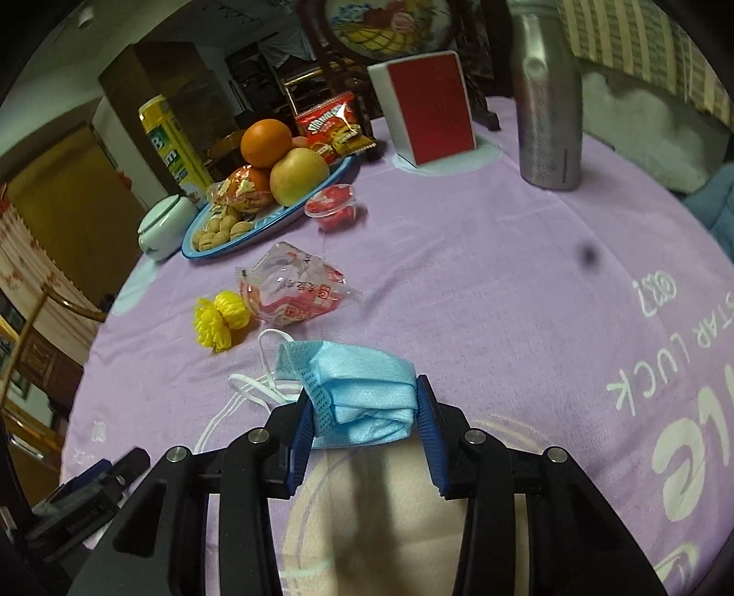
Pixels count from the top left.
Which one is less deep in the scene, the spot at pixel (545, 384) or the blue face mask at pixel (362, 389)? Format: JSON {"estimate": "blue face mask at pixel (362, 389)"}
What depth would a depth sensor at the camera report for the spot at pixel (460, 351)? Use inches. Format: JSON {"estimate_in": 6.3}
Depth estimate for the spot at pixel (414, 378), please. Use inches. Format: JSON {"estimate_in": 4.5}
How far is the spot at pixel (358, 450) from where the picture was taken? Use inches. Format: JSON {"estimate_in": 5.6}
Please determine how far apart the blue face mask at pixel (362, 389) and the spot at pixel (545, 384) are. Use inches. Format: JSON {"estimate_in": 4.0}
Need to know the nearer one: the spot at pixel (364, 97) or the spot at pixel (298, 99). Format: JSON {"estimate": "spot at pixel (364, 97)"}
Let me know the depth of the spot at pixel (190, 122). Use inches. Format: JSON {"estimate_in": 72.0}
